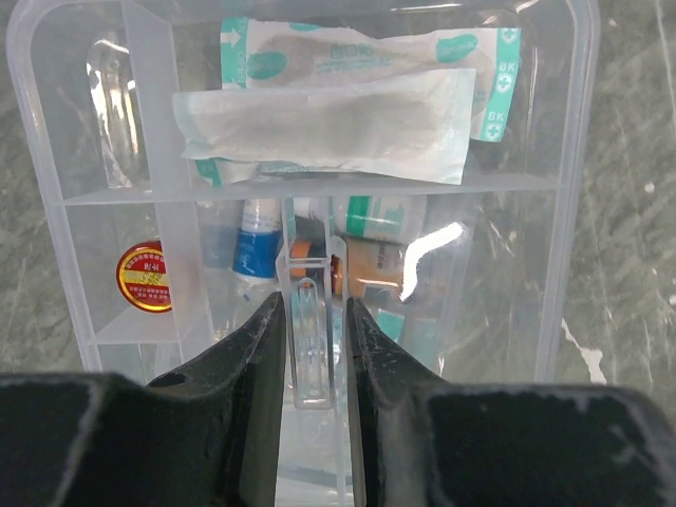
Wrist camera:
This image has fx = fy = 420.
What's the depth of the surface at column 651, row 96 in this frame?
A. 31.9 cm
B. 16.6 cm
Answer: A
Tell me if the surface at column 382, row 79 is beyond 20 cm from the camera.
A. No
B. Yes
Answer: A
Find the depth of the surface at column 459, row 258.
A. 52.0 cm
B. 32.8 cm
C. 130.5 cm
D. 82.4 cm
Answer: B
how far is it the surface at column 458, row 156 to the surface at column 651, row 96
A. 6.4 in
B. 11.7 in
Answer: B
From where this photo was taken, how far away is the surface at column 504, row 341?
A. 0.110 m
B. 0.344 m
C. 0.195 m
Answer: B
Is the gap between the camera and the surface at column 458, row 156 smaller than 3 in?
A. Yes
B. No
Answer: B
